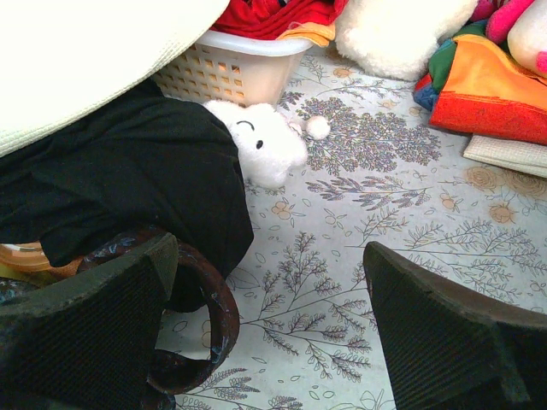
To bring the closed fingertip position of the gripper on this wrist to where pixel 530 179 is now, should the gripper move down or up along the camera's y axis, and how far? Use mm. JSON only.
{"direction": "up", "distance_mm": 44}

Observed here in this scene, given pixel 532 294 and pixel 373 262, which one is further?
pixel 532 294

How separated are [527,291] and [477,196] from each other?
0.090 m

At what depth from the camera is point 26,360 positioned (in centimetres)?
6.2

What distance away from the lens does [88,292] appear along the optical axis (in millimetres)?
82

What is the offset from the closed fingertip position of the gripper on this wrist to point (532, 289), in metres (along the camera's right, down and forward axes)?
(0.201, 0.045, 0.102)

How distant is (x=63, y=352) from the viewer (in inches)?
2.80

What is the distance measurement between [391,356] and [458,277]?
0.585 feet

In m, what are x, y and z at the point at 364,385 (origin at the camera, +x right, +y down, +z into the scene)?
(0.059, 0.113, 0.211)

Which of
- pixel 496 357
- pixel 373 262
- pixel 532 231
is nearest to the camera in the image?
pixel 496 357

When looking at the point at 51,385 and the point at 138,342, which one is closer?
the point at 51,385

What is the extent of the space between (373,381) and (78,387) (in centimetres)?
18.7

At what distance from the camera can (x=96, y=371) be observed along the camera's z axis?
85mm

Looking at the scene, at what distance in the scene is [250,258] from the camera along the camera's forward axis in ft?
0.876

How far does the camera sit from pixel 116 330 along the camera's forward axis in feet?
0.313

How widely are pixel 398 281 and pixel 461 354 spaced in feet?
0.124

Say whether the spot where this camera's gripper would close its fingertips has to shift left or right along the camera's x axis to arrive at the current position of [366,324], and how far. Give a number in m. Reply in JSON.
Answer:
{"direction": "right", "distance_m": 0.067}

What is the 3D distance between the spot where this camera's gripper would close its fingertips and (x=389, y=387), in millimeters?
137

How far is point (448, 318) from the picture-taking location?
0.261 feet

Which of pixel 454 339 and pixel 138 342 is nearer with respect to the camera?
pixel 454 339

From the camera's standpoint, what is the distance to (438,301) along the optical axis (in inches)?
3.32

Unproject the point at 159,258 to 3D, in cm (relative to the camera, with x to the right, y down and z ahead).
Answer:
(-4.4, 1.9, 12.9)

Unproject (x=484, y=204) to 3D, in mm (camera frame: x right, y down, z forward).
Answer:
(190, -5, 295)

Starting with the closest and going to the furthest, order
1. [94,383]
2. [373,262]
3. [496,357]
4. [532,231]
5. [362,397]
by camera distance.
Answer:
[496,357] → [94,383] → [373,262] → [362,397] → [532,231]

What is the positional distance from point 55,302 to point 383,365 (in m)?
0.205

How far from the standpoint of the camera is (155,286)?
0.127 m

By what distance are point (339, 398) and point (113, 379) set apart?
0.161 meters
